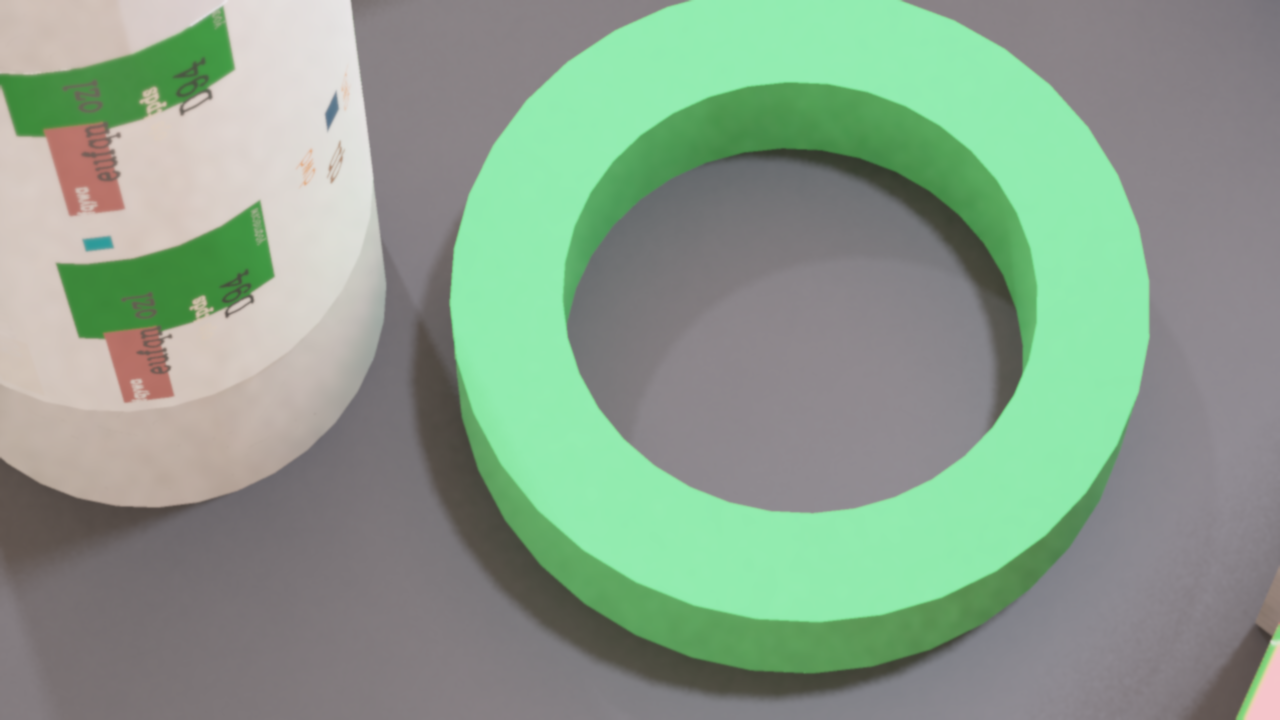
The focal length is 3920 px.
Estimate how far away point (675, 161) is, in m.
0.66
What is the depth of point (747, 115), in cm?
65.1
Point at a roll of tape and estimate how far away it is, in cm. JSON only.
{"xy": [877, 112], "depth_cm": 64.6}
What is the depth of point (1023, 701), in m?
0.62
